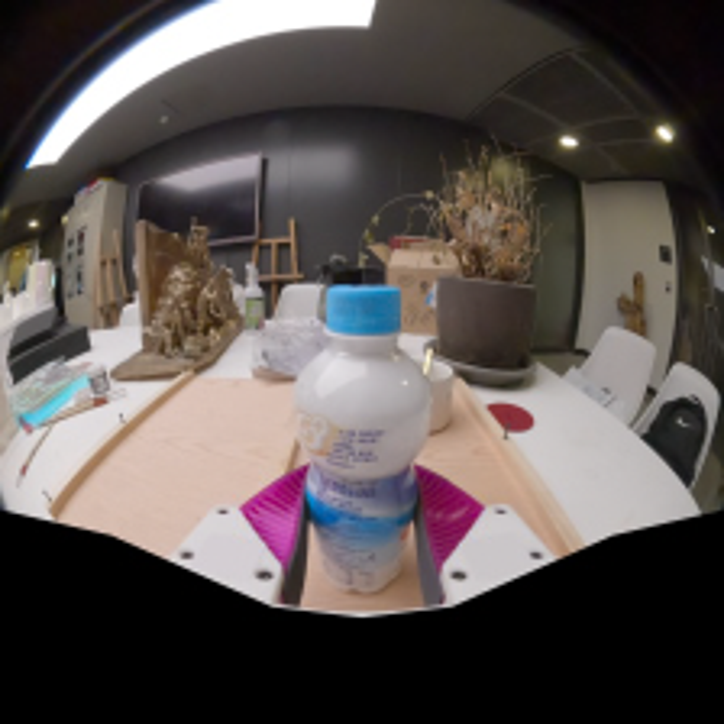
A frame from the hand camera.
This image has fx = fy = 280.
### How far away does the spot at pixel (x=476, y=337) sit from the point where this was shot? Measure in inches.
In camera coordinates, the spot at pixel (x=476, y=337) has a depth of 20.4 inches.

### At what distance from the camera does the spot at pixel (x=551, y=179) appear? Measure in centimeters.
The spot at pixel (x=551, y=179) is at a depth of 250.9 centimeters.

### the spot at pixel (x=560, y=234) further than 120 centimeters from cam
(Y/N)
Y

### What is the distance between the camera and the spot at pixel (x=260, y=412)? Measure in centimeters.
From the lens, the spot at pixel (x=260, y=412) is about 41.4 centimeters away.

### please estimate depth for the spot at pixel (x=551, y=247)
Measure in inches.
The estimated depth of the spot at pixel (x=551, y=247) from the camera is 111.7 inches.

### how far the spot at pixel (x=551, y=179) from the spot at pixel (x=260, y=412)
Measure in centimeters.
Measured in 3D, the distance from the spot at pixel (x=551, y=179) to the spot at pixel (x=260, y=412) is 423.7 centimeters.

